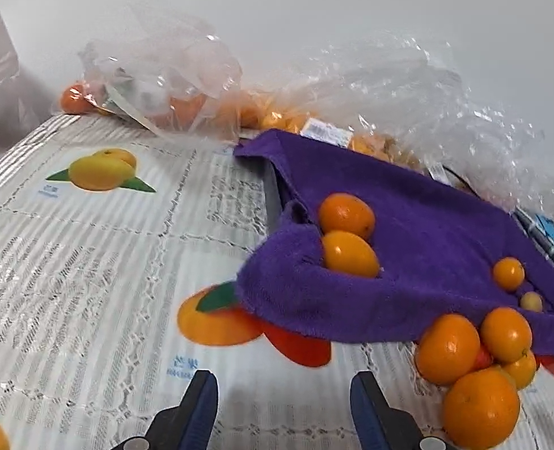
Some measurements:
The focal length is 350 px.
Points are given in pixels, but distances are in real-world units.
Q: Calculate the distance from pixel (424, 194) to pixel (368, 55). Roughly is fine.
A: 23 cm
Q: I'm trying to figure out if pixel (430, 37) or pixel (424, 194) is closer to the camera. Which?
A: pixel (424, 194)
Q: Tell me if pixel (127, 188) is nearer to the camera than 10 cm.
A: no
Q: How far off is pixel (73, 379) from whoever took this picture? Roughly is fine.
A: 12 cm
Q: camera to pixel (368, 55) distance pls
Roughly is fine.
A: 45 cm
